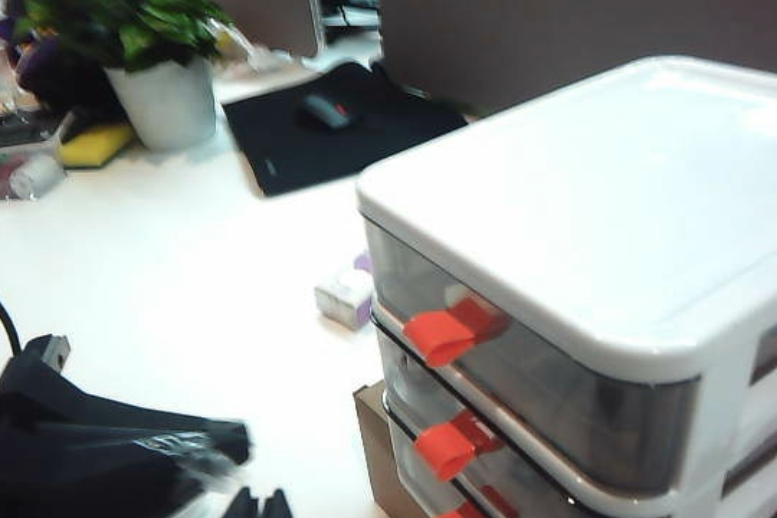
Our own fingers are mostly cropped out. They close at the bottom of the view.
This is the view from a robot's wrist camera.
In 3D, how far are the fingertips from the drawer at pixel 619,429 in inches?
4.3

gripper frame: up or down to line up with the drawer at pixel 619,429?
down

